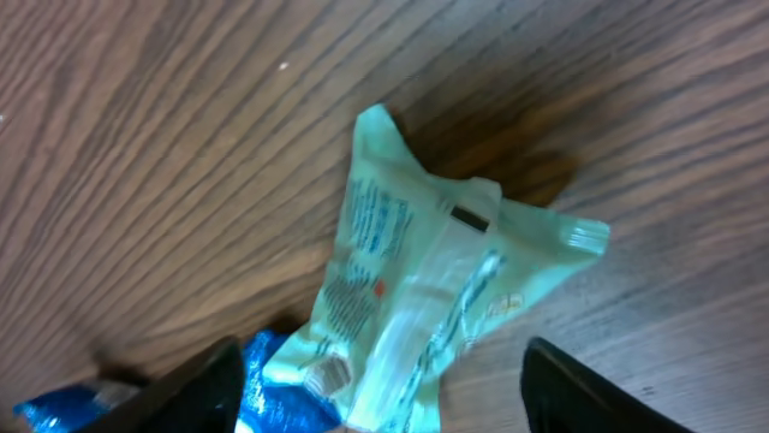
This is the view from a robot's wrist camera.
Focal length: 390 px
**to reach the teal packet do the jaws go right?**
yes

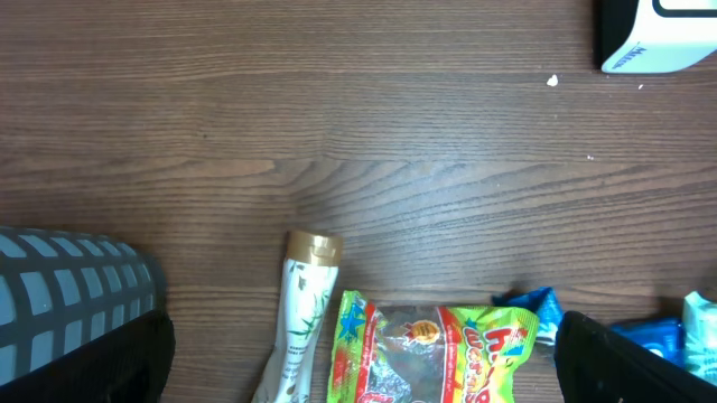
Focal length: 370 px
**to reach the blue packet @ (655, 335) do the jaws go right?**
yes

